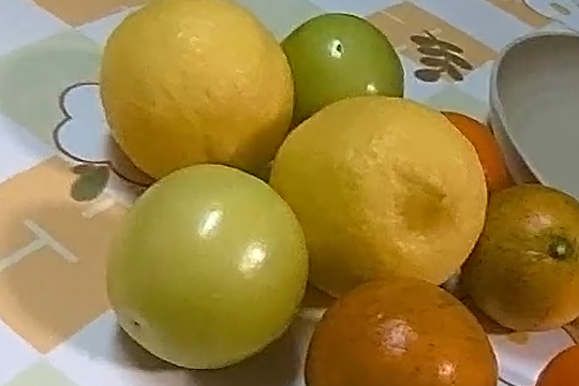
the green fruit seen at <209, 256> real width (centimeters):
4.6
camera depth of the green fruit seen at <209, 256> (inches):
6.6
